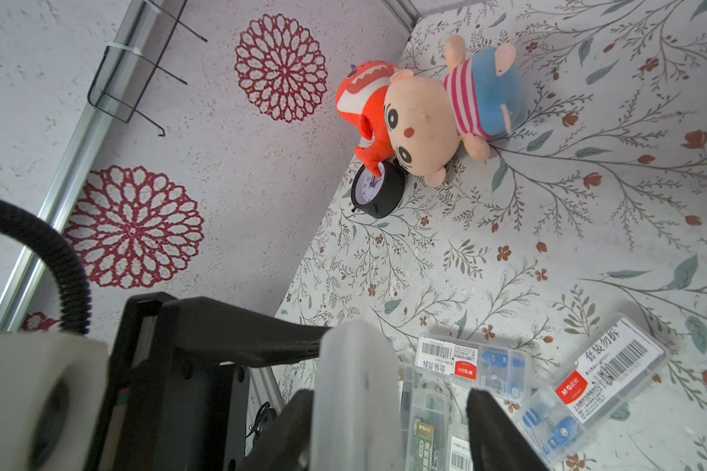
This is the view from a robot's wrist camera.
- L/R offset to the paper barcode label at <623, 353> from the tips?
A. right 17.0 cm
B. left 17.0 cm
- A
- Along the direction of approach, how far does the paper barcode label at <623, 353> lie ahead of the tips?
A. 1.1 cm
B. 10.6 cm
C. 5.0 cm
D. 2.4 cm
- B
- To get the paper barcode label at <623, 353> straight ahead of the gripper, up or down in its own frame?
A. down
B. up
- A
